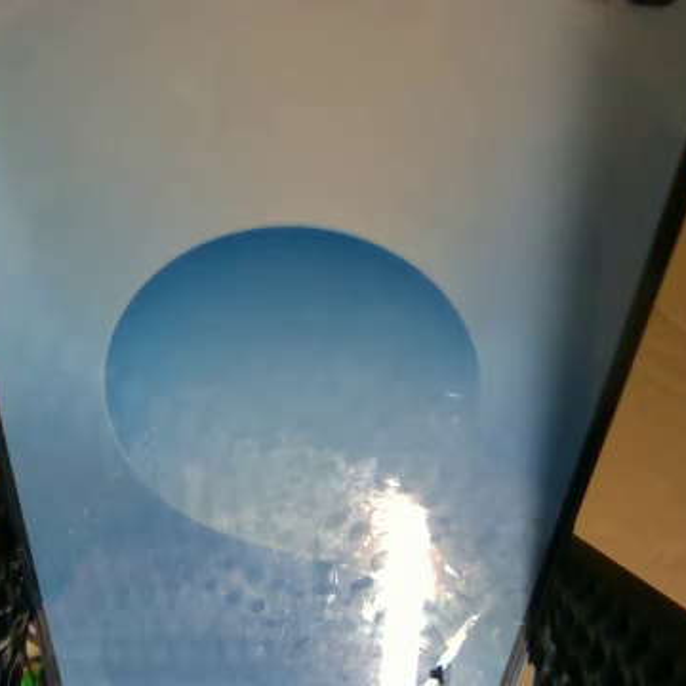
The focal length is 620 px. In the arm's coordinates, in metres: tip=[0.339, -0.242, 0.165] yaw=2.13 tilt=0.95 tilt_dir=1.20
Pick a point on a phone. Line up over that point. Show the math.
Phone: pixel (309, 210)
Where the gripper would land: (280, 563)
Offset right in the picture ~ 0.024 m
Offset up in the picture ~ 0.044 m
Picture right, in the arm's axes = (cos(yaw), sin(yaw)) = (cos(2.13), sin(2.13)) = (-0.531, 0.848)
Picture up, in the arm's axes = (-sin(yaw), cos(yaw)) = (-0.848, -0.531)
Move = offset right * picture right + offset up * picture up = 0.024 * (-0.531, 0.848) + 0.044 * (-0.848, -0.531) = (-0.050, -0.003) m
New position = tip + move = (0.339, -0.242) + (-0.050, -0.003) = (0.289, -0.245) m
Length of the move = sqrt((-0.050)**2 + (-0.003)**2) = 0.050 m
Lined up already (within 0.02 m)? 0.050 >= 0.02, so no
